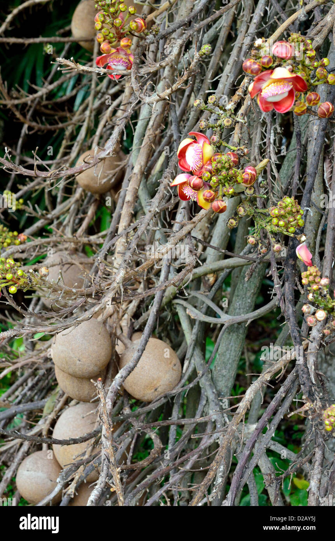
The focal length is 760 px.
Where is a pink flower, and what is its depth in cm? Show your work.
Location: (276, 89)
Opposite edges: (250, 95), (306, 83)
Size in pixels = √((306 - 250)² + (95 - 83)²) = 57 px
Physical size ≈ 10.4 cm
Depth = focal length × physical size / size in pixels = 760 × 10.4 / 57 = 138.7 cm
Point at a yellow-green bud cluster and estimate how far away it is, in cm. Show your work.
Location: (286, 216)
Opposite edges: (277, 232), (295, 199)
Size in pixels = √((295 - 277)² + (232 - 199)²) = 38 px
Physical size ≈ 7.2 cm
Depth = focal length × physical size / size in pixels = 760 × 7.2 / 38 = 144.0 cm
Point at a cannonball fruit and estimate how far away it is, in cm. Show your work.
Location: (74, 429)
Opposite edges: (66, 467), (78, 403)
Size in pixels = √((78 - 66)² + (467 - 403)²) = 65 px
Physical size ≈ 17.3 cm
Depth = focal length × physical size / size in pixels = 760 × 17.3 / 65 = 202.3 cm
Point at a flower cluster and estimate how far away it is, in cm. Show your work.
Location: (211, 173)
Opposite edges: (178, 158), (254, 191)
Size in pixels = √((254 - 178)² + (191 - 158)²) = 83 px
Physical size ≈ 16.3 cm
Depth = focal length × physical size / size in pixels = 760 × 16.3 / 83 = 149.3 cm
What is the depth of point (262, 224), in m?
1.541
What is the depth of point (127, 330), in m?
2.166
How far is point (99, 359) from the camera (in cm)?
193.5
